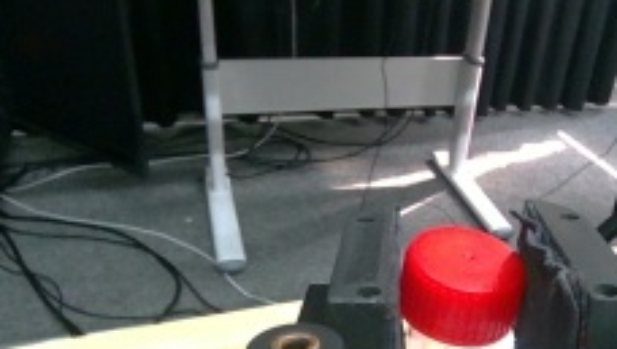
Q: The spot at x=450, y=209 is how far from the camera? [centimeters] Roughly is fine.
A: 167 centimeters
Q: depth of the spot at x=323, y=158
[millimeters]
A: 1947 millimeters
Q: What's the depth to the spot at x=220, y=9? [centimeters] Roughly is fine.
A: 183 centimeters
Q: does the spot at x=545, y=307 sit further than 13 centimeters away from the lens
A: No
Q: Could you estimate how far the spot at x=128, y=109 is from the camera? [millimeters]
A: 1516 millimeters
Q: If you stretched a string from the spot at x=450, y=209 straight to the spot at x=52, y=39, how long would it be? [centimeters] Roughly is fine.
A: 112 centimeters
